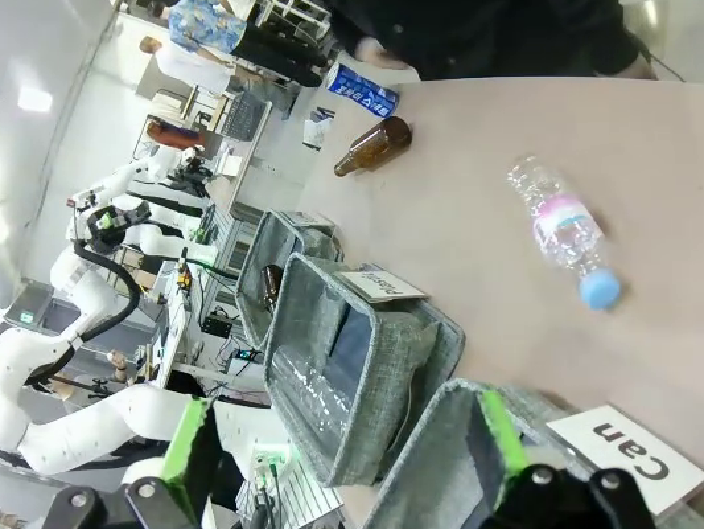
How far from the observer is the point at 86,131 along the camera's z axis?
199.46 inches

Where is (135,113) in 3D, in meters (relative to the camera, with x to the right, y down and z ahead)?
(-2.701, -1.910, 5.348)

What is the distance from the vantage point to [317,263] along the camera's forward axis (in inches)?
25.07

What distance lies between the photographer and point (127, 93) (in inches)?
207.02

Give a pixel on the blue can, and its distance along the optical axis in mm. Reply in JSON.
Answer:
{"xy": [363, 90], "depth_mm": 793}

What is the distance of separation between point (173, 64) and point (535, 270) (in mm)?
4720

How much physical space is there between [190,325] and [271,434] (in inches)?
75.71

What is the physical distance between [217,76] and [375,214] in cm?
419.4

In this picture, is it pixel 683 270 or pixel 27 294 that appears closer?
pixel 683 270

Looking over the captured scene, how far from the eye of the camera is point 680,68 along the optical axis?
1.133 m

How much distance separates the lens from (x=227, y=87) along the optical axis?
4.423 meters

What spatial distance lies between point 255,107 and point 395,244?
1.780 metres

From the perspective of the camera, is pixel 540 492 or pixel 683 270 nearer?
pixel 540 492

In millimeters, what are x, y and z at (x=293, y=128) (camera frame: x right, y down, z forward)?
(-540, -1274, 4337)

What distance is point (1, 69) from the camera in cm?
283.3

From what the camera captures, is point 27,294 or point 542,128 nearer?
point 542,128

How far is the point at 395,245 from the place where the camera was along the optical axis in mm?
686

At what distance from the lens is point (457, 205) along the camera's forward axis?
1.921 ft
